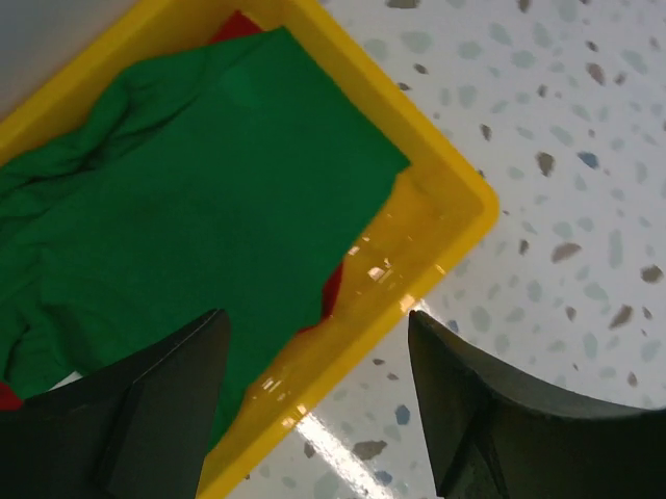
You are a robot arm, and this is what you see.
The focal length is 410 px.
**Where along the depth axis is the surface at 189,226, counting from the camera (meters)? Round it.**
approximately 0.26 m

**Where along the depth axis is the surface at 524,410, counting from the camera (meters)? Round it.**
approximately 0.06 m

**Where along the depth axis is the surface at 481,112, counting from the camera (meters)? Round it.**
approximately 0.32 m

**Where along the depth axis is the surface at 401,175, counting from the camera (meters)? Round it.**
approximately 0.31 m

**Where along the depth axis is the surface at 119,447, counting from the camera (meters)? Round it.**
approximately 0.07 m

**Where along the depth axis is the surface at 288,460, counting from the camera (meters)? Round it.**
approximately 0.30 m

